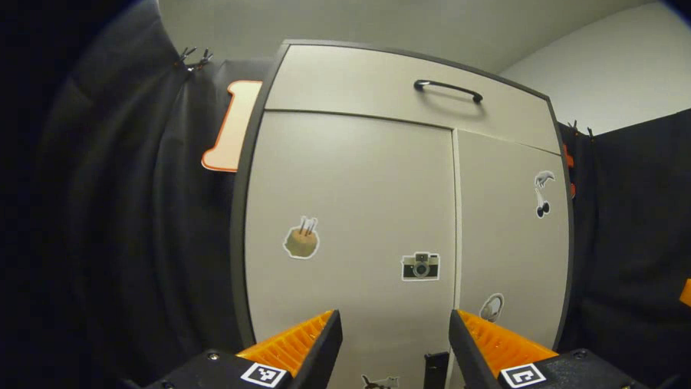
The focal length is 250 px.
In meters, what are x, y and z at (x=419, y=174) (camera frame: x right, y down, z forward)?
(0.085, -0.027, 0.277)

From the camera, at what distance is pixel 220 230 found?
1.858 ft

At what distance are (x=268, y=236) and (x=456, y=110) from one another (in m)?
0.313

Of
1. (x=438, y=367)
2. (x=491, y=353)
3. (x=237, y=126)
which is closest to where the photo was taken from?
(x=491, y=353)

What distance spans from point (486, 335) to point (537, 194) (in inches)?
11.86

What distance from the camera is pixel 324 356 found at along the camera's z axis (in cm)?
9.8

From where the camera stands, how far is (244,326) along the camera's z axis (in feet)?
0.703

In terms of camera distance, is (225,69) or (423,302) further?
(225,69)

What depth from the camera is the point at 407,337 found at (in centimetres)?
22.3

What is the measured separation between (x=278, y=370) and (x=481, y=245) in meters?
0.270

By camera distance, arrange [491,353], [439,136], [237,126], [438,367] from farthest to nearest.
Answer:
[237,126]
[439,136]
[438,367]
[491,353]

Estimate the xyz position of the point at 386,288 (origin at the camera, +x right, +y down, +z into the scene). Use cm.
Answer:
(4.0, 11.1, 23.8)

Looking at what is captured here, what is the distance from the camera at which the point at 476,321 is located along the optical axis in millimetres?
109

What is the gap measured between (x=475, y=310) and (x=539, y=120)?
0.391 m

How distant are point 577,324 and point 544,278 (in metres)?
0.757

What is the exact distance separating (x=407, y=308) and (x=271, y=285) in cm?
14.7

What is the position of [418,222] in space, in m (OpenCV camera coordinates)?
(0.080, 0.036, 0.261)

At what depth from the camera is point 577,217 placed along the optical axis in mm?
585

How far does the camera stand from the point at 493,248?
0.845ft

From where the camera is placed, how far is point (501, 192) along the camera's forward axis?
27.8 centimetres

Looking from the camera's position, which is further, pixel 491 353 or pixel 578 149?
pixel 578 149

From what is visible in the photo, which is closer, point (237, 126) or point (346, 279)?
point (346, 279)

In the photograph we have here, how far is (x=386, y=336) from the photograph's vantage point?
0.222 m
